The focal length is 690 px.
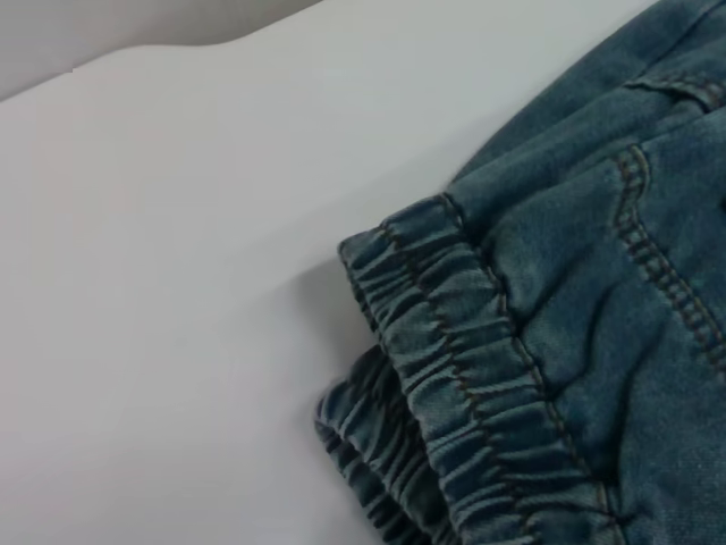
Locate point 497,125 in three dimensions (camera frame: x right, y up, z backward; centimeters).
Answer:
(5.3, 5.7, -26.1)

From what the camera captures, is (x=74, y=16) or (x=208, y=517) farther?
(x=74, y=16)

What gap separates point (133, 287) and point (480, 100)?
0.484 feet

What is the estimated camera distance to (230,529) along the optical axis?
0.694ft

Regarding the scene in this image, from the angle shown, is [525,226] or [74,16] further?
[74,16]

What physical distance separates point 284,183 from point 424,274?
76 millimetres

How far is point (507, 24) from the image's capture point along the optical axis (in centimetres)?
28.0

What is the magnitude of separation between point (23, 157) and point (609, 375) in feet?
0.777

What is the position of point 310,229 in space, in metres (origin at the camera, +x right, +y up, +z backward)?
(-0.016, 0.017, -0.251)

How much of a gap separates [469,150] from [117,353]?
145 millimetres

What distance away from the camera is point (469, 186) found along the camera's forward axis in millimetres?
227

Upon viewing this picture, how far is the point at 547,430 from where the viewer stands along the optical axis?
0.638 feet

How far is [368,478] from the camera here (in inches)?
8.29

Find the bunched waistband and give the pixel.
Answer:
(454, 421)

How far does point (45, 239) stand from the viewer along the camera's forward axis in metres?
0.265

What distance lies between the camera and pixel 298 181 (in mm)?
261

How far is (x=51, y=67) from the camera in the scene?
30.2 cm
